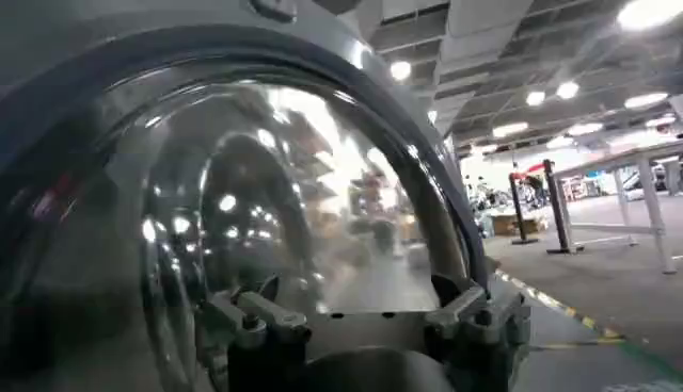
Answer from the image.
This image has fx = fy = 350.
What is the depth value of the spot at (x=482, y=25)? A rough figure will do.
5.3 metres
